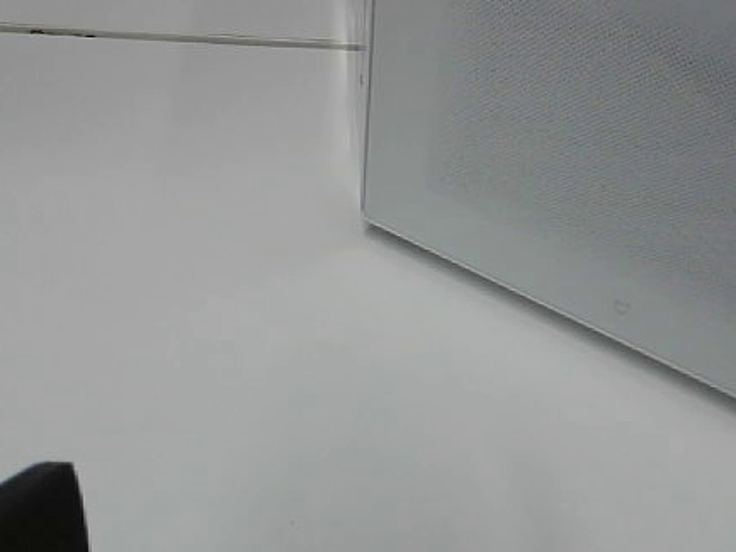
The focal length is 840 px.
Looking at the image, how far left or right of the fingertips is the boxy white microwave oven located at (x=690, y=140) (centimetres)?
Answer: 11.9 cm to the right.
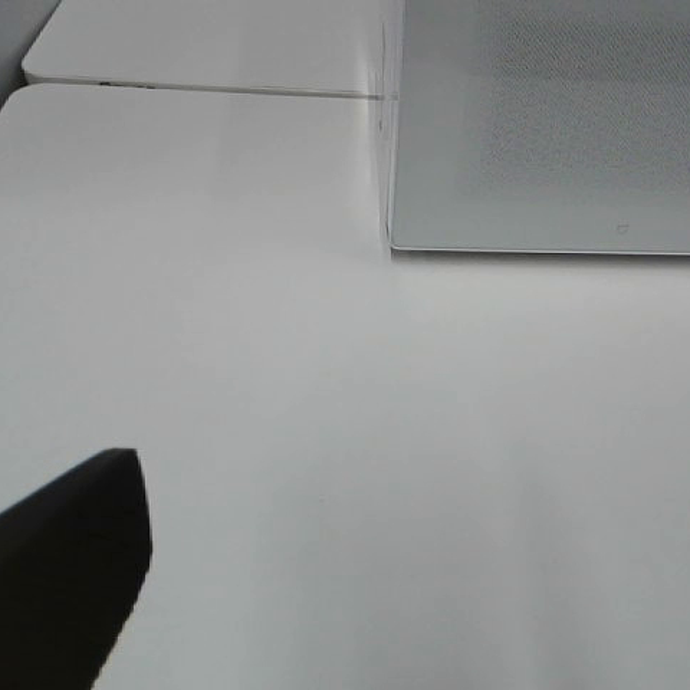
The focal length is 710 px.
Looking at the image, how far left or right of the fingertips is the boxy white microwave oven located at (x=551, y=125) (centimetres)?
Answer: 8.0 cm to the right.
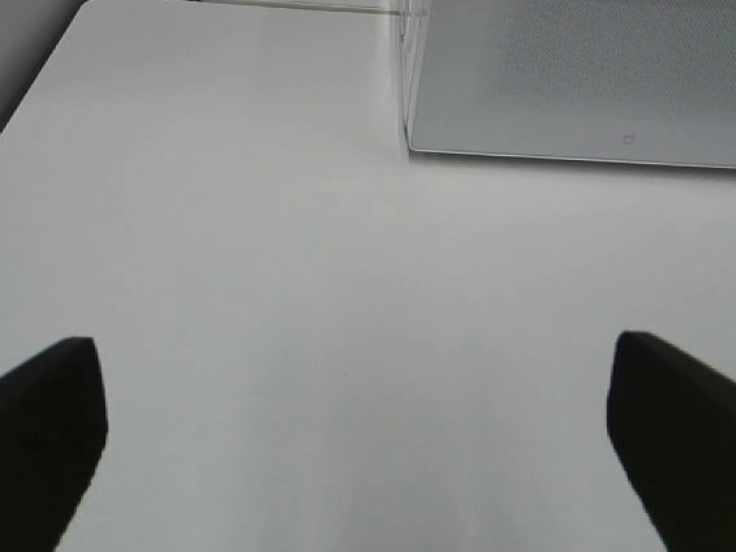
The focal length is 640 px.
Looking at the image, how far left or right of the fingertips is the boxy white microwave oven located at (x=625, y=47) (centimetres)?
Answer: 18.0 cm to the right.
